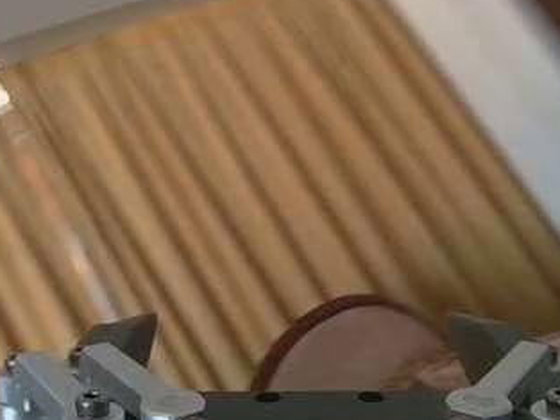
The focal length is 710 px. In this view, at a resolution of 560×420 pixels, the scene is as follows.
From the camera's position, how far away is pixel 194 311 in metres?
2.370

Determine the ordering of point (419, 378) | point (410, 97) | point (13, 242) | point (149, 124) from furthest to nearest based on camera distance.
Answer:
point (410, 97)
point (149, 124)
point (13, 242)
point (419, 378)

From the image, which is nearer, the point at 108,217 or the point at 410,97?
the point at 108,217

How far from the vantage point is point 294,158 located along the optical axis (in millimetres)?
2718

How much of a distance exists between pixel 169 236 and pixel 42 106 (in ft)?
2.111

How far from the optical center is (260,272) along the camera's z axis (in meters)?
2.499

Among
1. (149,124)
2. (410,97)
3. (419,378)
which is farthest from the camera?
(410,97)

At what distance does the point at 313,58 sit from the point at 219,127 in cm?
56.4

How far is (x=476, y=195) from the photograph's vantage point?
291.1 centimetres

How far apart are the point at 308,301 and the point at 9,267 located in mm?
1003

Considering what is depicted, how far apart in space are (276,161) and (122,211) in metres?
0.623

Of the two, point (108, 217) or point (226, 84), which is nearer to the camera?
point (108, 217)

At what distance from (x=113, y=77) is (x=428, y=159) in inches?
51.65

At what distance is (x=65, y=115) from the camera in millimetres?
2460

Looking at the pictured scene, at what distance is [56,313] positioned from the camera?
85.43 inches

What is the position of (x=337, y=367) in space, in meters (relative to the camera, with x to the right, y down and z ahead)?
(0.142, 0.392, 1.792)

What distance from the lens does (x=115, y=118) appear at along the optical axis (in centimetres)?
253.0

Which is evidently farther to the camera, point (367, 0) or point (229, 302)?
point (367, 0)

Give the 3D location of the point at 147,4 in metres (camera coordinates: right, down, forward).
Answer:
(-0.492, -0.763, 2.561)

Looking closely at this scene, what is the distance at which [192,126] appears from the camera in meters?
2.624

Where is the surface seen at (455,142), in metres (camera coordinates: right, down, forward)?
(0.739, -0.290, 2.983)

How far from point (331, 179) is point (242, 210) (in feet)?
1.294

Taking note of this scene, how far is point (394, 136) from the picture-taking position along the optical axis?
9.567 feet
